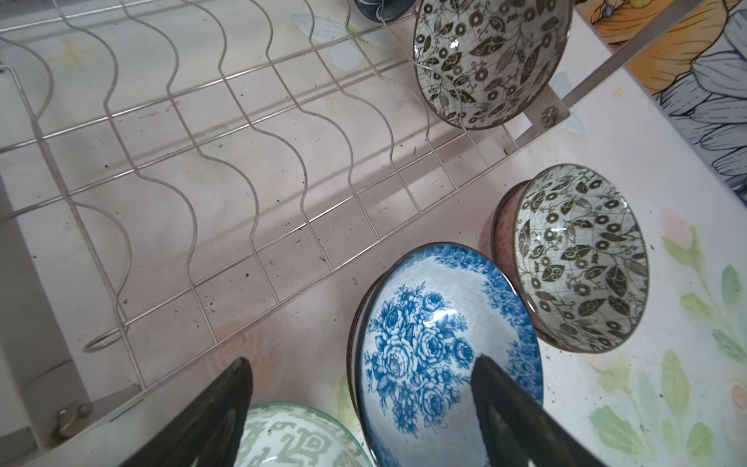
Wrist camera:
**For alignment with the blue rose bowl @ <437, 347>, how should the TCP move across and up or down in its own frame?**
right by 5.3 centimetres / down by 6.6 centimetres

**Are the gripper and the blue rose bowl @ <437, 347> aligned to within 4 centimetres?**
nope

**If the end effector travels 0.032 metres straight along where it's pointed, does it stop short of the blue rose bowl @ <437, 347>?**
yep

